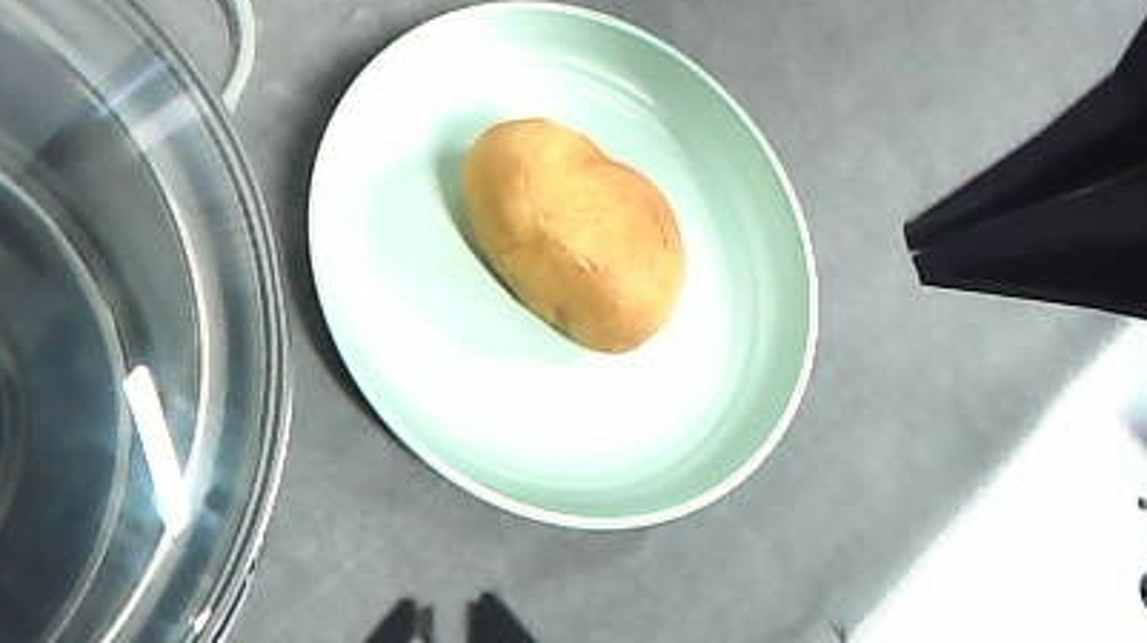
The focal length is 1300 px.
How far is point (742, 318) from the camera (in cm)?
51.6
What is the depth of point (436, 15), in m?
0.517
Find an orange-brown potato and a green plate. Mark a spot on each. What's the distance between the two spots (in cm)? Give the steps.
Orange-brown potato: at (573, 232), depth: about 44.9 cm
Green plate: at (404, 341), depth: about 46.7 cm
Gap in the image plane: about 7.0 cm
Depth gap = 46.7 - 44.9 = 1.8 cm
Straight-line distance = sqrt(gap in the image plane^2 + depth gap^2) = sqrt(7.0^2 + 1.8^2) = 7.2 cm
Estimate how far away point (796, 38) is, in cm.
57.7
